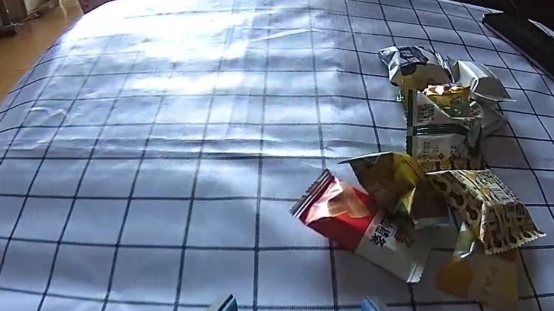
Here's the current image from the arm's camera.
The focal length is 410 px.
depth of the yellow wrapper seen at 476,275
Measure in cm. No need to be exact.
roughly 20 cm

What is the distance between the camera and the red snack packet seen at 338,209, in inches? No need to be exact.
roughly 8 in

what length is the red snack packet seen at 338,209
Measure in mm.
roughly 77 mm

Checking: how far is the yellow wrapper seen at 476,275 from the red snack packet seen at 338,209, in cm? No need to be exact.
roughly 8 cm

